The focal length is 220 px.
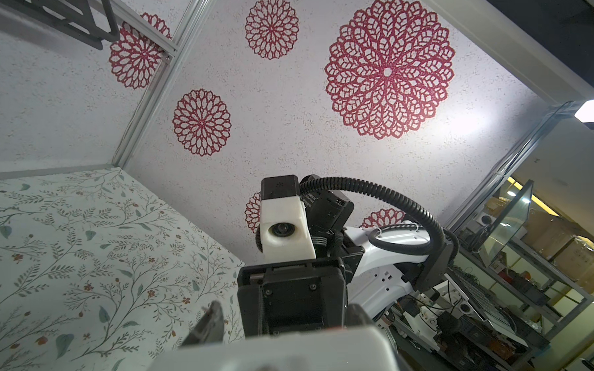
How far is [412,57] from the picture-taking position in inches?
26.78

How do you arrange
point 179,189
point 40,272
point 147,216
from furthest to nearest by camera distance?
point 179,189 → point 147,216 → point 40,272

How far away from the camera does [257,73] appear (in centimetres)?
71.9

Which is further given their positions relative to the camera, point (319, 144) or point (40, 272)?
point (319, 144)

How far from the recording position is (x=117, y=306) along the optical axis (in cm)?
39.1

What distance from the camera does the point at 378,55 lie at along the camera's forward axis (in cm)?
68.7

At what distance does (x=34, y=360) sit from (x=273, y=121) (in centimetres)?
68.2

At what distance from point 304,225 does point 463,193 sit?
2.546 feet

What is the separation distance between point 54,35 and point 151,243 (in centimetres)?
46.1

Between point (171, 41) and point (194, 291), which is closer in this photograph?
point (194, 291)

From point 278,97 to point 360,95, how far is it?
0.260 m

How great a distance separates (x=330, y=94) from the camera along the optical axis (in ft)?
2.349

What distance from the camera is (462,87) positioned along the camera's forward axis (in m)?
0.686

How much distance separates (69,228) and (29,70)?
0.311 metres

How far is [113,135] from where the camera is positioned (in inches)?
27.43

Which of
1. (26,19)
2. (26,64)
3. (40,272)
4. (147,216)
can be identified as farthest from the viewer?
(147,216)

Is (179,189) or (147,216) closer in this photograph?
(147,216)

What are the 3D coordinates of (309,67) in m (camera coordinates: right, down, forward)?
(0.036, -0.347, 0.707)

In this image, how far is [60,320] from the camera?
0.322 m

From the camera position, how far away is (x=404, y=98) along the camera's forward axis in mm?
703

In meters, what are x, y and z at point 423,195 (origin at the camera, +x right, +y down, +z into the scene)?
(0.413, 0.030, 0.751)

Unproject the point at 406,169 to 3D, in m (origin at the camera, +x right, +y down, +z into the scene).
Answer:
(0.353, -0.050, 0.740)

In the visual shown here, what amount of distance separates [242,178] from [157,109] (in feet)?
1.198
